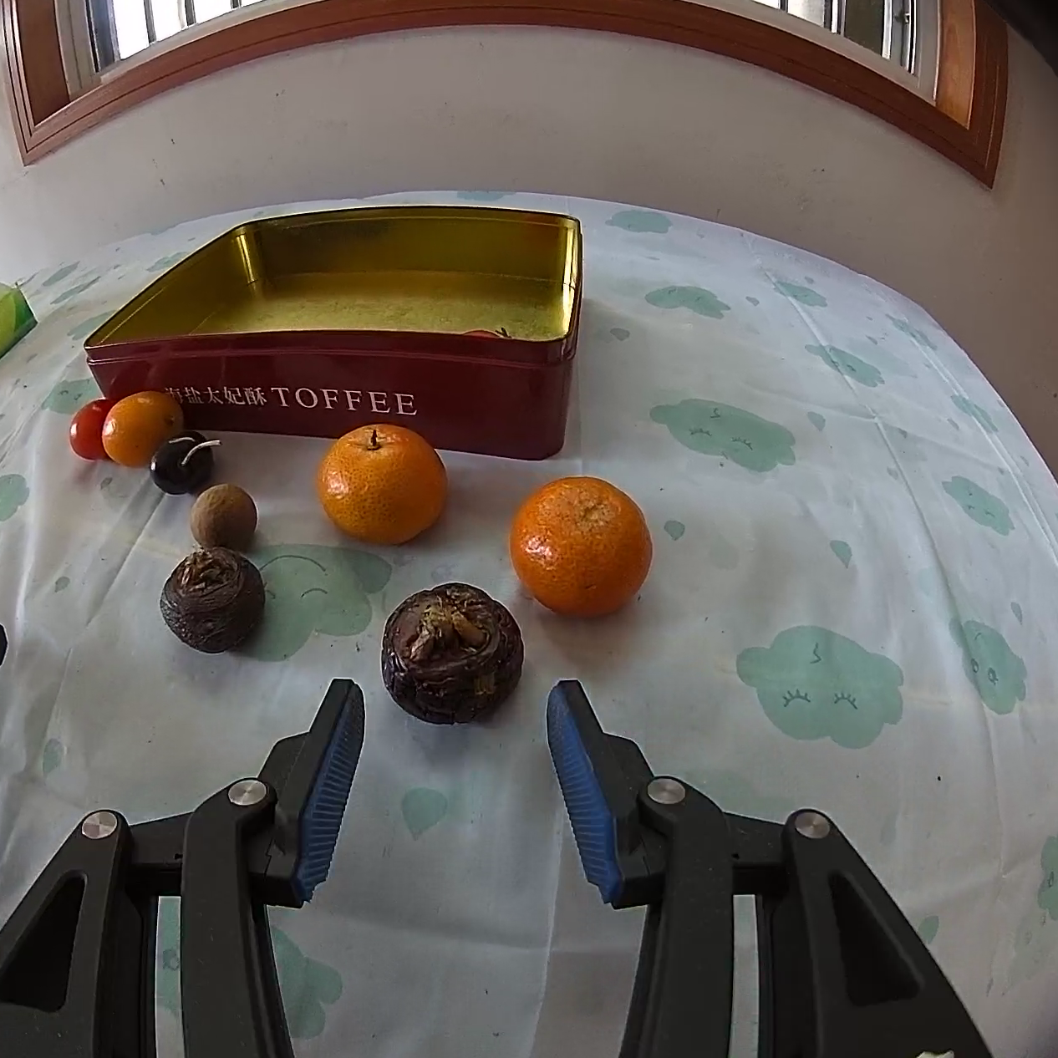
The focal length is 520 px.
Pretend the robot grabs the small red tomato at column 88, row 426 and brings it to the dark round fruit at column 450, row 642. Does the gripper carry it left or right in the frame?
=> right
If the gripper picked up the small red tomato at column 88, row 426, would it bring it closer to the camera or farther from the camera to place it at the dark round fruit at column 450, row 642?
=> closer
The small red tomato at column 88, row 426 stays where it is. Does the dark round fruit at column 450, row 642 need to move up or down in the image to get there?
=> up
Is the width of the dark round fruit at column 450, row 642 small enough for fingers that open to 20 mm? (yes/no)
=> no
